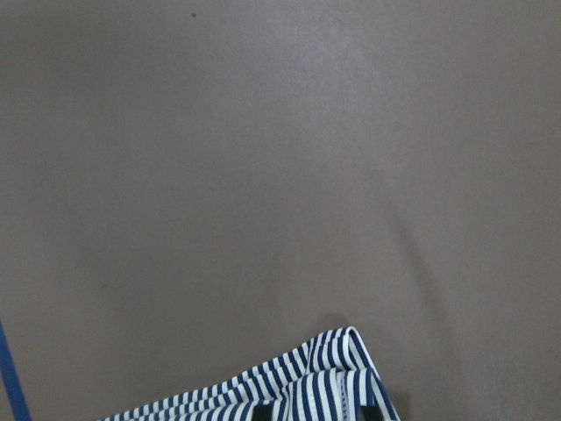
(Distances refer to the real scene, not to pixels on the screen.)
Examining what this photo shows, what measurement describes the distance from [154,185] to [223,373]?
118 millimetres

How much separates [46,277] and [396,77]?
245mm

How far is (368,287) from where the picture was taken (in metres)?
0.233

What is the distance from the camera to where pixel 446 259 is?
0.759ft

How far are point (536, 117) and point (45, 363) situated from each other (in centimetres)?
32.4

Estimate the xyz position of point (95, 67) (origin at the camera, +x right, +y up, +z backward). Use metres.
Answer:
(-0.119, 0.091, -0.259)

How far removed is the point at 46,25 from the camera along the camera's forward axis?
0.869 feet

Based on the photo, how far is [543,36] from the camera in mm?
239

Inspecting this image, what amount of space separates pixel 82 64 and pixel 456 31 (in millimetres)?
234

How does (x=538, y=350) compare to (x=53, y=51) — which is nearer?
(x=538, y=350)

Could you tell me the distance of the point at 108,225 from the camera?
9.78 inches

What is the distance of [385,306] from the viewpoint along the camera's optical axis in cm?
23.1

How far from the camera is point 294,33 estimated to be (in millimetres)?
252

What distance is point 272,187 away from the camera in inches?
9.58

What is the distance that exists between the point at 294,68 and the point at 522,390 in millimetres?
225

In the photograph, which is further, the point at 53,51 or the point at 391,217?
the point at 53,51

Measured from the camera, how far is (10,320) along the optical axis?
24.6cm

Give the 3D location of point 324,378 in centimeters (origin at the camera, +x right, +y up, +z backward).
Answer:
(2.1, -8.3, -19.8)

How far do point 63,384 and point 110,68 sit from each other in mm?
195

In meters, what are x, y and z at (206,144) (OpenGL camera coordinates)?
(-0.046, 0.040, -0.249)
